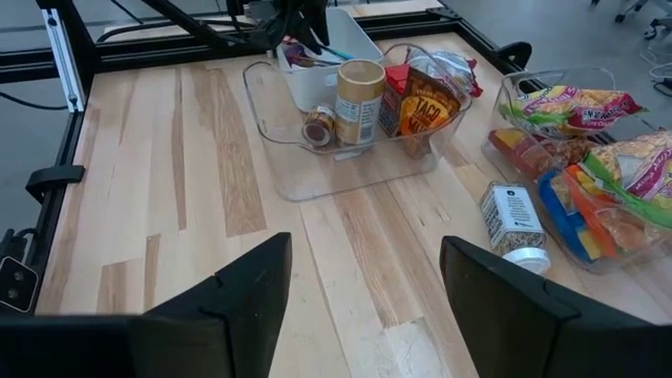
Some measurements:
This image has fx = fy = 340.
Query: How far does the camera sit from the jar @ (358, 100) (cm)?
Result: 41.9 centimetres
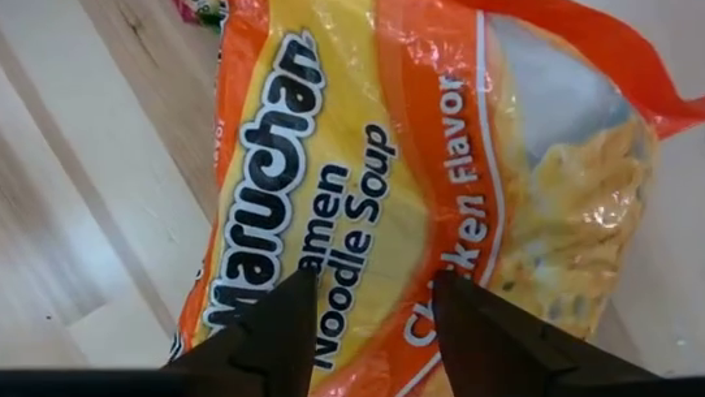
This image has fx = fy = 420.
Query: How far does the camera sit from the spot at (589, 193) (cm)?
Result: 9.2 centimetres
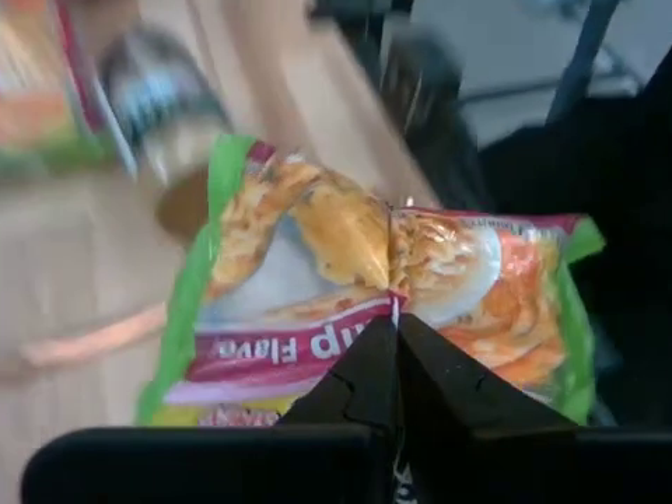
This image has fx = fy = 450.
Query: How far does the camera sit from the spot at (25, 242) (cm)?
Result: 24.9 centimetres
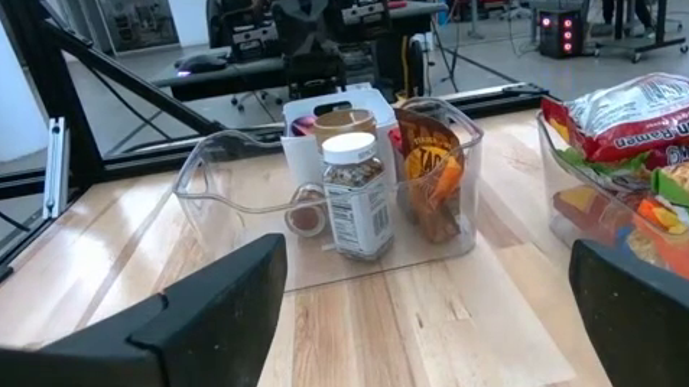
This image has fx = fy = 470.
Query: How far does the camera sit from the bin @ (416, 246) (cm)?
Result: 41.6 centimetres
